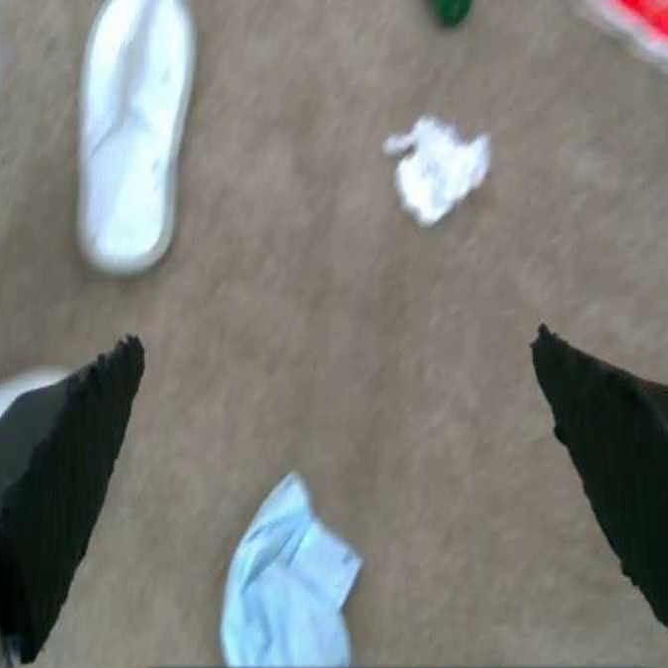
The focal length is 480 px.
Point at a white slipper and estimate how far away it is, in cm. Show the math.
Location: (141, 45)
Opposite edges: (81, 128), (180, 141)
Apparent size = sqrt((180 - 81)^2 + (141 - 128)^2) = 100 px
Actual size ≈ 9.1 cm
Distance = focal length * actual size / apparent size = 480 * 9.1 / 100 = 43.7 cm
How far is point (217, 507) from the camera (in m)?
0.366
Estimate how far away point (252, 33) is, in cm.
51.9
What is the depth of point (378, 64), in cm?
51.2
